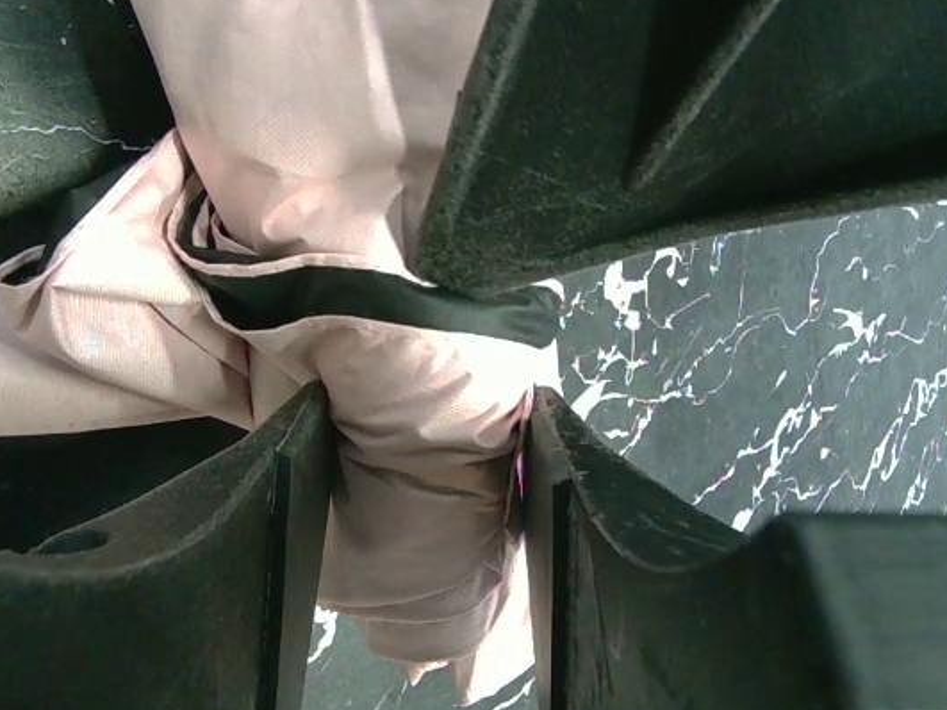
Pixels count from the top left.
How far forward until the jaws are level with the pink cloth at (316, 25)? In mm, please. Format: JSON
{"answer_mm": 27}
From the jaws, how far left or right is the pink cloth at (316, 25)? In mm, please. Format: JSON Count right as positive.
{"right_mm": -15}
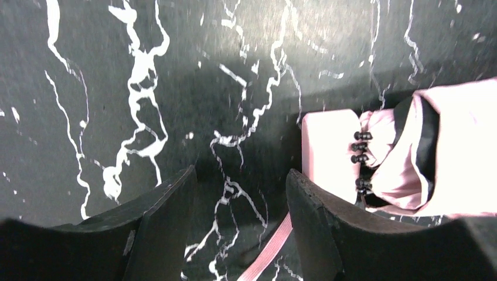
From the jaws, how far left or right is the pink strap at (273, 247)? In mm, please. Format: JSON Use signs: + is right.
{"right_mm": 22}
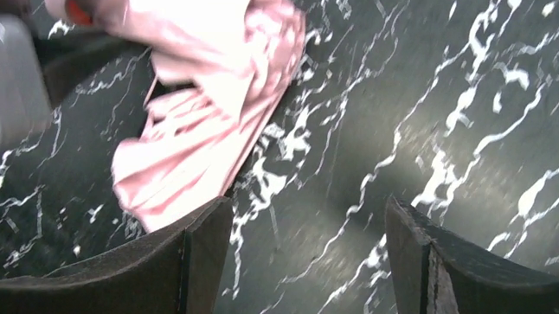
From the jaws, how far left or right is the pink cloth at (219, 22)? In mm, please. Format: JSON Use signs: + is right.
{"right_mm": -53}
